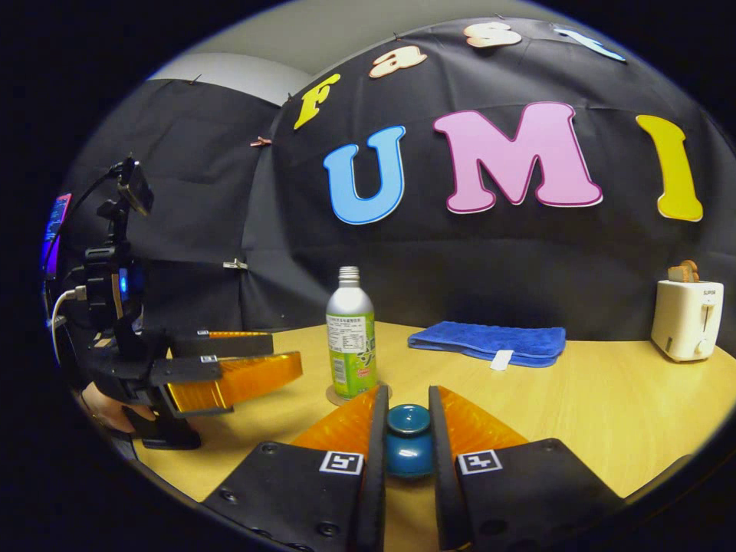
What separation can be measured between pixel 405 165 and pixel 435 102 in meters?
0.244

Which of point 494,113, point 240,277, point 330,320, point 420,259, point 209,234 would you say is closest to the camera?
point 330,320

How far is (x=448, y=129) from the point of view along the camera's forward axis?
1.677 ft

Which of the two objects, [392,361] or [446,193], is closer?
[392,361]

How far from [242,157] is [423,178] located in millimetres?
789

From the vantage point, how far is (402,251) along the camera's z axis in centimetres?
70.4

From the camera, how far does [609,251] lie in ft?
1.090

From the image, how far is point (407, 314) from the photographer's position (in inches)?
29.73

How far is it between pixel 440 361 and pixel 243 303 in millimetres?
808

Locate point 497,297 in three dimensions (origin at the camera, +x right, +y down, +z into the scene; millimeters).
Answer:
(322, 60, 552)

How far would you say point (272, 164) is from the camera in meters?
0.992

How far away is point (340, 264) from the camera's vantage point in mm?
877

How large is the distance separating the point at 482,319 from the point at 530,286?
0.170 meters

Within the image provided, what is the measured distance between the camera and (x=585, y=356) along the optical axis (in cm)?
32.2

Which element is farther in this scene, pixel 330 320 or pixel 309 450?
pixel 330 320

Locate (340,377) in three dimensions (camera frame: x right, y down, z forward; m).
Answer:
(-0.039, 0.143, 0.284)

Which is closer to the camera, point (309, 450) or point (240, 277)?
point (309, 450)

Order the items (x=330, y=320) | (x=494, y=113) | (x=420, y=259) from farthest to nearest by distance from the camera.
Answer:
(x=420, y=259)
(x=494, y=113)
(x=330, y=320)

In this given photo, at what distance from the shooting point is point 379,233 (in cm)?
74.0

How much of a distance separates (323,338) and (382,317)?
0.236m

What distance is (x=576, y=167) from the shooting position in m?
0.333

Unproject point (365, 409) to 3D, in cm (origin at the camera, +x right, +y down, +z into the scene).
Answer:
(-0.4, 7.9, 11.1)

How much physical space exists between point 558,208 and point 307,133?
3.126 feet
